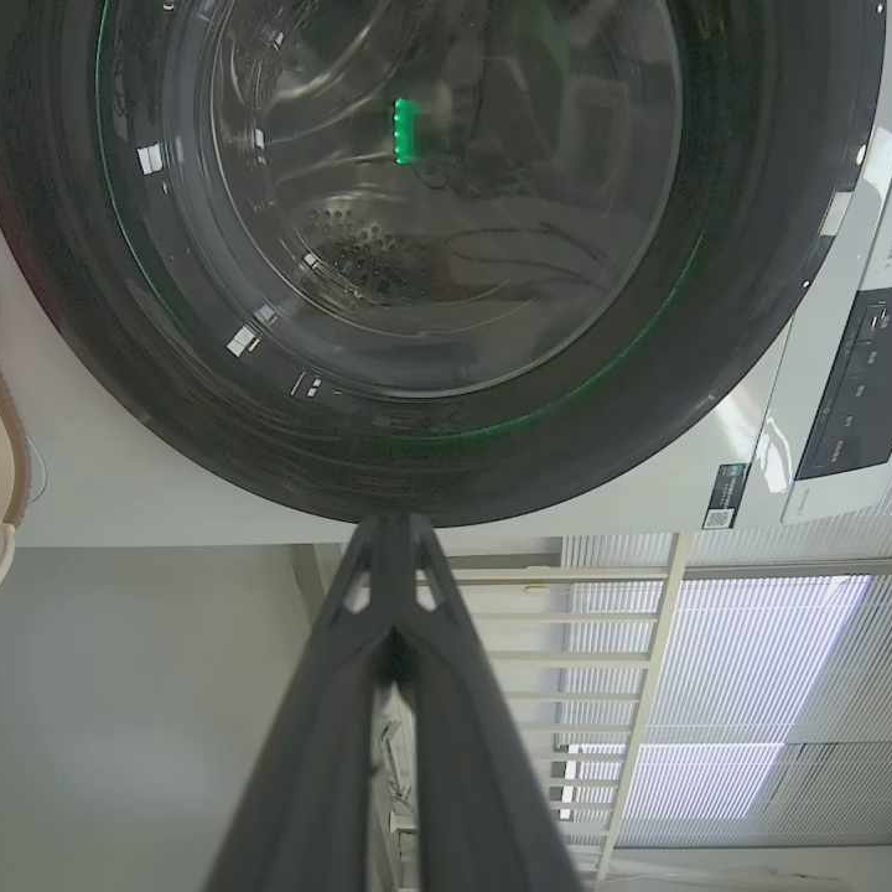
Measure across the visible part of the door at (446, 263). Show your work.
Real span ≈ 46.2 cm
Endpoints: (17, 263), (818, 263)
Span in pixels = 818 − 17 = 801 px
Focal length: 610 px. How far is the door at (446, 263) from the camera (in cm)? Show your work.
Distance = focal length × real span / span in pixels = 610 × 46.2 / 801 = 35.2 cm
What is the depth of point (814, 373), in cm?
42.0
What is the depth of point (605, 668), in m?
2.018
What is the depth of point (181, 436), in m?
0.420
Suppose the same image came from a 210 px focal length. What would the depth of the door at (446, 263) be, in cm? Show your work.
Distance = focal length × real span / span in pixels = 210 × 46.2 / 801 = 12.1 cm
